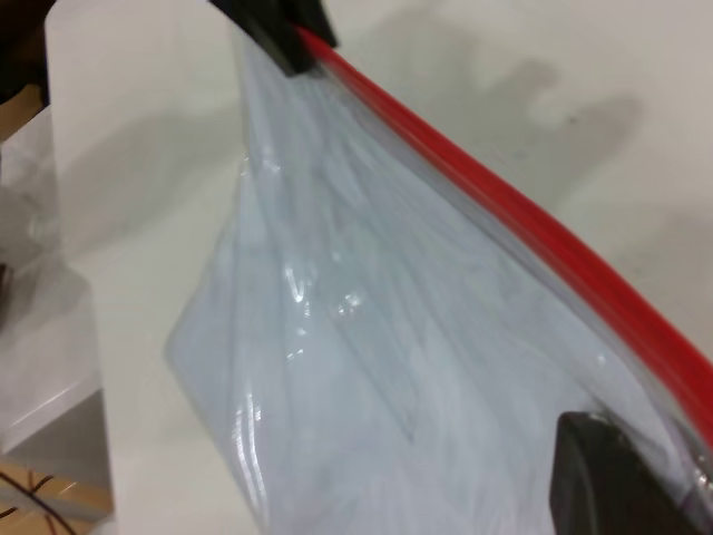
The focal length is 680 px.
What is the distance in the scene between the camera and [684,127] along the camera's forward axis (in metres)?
0.291

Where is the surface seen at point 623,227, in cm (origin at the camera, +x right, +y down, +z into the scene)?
(11.5, -1.9, 28.7)

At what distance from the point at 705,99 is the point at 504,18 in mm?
119

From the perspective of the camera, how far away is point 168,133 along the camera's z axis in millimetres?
509

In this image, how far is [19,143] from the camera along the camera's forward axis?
4.736ft

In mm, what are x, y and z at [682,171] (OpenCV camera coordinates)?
(138, -43, 285)

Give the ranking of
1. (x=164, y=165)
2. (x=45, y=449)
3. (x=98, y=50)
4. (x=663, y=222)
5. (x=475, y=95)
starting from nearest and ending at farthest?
(x=663, y=222) < (x=475, y=95) < (x=164, y=165) < (x=98, y=50) < (x=45, y=449)

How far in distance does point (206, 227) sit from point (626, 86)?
9.97 inches

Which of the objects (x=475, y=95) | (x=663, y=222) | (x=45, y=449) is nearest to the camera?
(x=663, y=222)

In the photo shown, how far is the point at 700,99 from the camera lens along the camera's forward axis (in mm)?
293

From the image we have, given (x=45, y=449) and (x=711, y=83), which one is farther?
(x=45, y=449)

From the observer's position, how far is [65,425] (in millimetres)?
1062

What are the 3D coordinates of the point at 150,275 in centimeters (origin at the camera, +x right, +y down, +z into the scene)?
(-13.2, 0.2, 44.9)

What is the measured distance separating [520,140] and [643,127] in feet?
0.179

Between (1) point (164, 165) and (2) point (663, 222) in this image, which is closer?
(2) point (663, 222)

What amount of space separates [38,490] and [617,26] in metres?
1.234

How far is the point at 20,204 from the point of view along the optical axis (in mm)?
1367

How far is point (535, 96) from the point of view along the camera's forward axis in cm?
33.5

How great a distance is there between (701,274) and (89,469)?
3.709 ft

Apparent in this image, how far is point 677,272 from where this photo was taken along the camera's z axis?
10.58 inches

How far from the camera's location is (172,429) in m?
0.381

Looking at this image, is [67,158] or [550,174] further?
[67,158]

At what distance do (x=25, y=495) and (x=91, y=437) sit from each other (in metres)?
0.206
